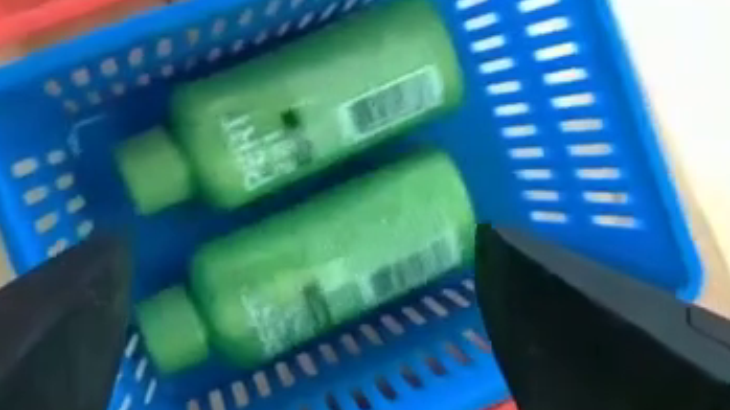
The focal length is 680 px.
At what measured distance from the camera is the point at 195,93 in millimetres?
176

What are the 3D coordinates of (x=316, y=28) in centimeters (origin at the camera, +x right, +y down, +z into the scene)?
(-1.5, -5.3, 20.1)

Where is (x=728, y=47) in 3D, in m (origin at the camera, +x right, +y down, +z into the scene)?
(0.126, -0.056, 0.256)

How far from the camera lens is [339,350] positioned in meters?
0.206

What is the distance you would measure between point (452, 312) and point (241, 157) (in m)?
0.079

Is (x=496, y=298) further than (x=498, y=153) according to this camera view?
No

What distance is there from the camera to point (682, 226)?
0.609 feet

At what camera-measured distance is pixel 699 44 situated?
9.94 inches

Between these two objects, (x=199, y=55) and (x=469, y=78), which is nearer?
(x=199, y=55)

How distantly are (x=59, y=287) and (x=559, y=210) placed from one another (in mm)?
168

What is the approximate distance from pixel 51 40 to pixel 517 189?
14.8 centimetres

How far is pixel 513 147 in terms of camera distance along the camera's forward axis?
0.724 ft

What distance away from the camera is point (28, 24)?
0.133m

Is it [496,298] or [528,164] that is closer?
[496,298]

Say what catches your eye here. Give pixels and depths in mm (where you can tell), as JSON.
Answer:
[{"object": "mesh basket", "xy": [592, 105]}, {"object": "blue basket", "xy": [592, 170], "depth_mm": 199}]

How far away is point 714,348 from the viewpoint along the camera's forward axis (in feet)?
0.238

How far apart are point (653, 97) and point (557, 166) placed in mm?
63

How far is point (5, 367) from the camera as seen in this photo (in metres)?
0.060
